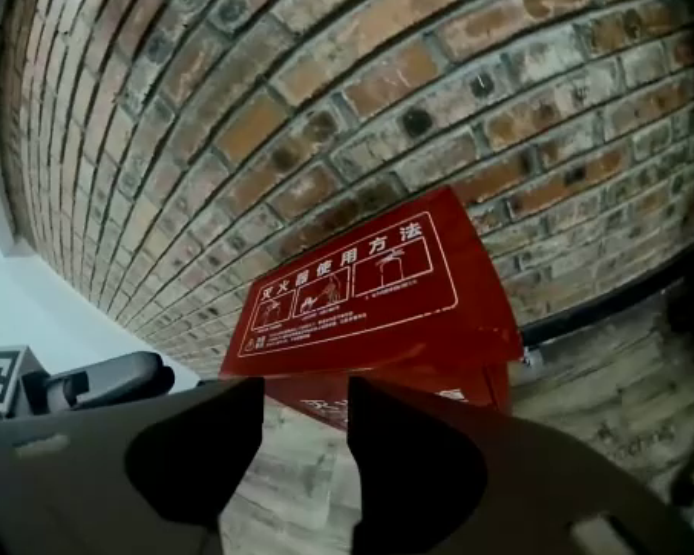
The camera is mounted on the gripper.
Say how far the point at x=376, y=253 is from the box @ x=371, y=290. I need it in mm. 49mm.
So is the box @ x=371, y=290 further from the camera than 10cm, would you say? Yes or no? Yes.
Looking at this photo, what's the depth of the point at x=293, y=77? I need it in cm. 20.9cm.
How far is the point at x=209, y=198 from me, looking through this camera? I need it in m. 0.330m.
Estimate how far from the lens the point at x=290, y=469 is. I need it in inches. 26.2in.
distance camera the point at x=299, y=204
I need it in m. 0.331m.
